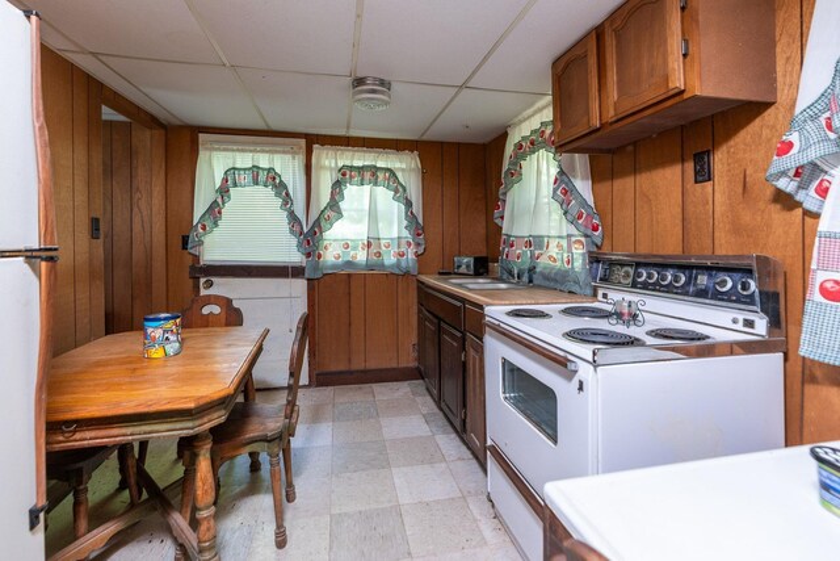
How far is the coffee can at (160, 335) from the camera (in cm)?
163.2
